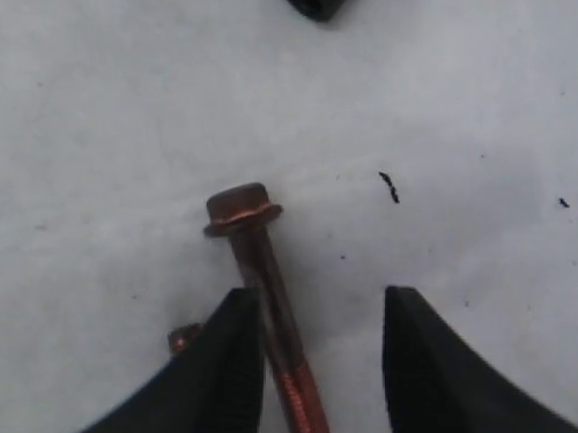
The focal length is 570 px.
camera depth of the surface at (288, 151) - 157 millimetres
the surface at (325, 355) observed depth - 160 millimetres
the surface at (9, 127) depth - 142 millimetres
estimated depth of the surface at (385, 179) - 164 millimetres
the surface at (22, 368) / the surface at (385, 179) distance - 105 millimetres
the surface at (353, 236) → the surface at (9, 127) length - 92 millimetres
the surface at (272, 359) z-depth - 149 millimetres
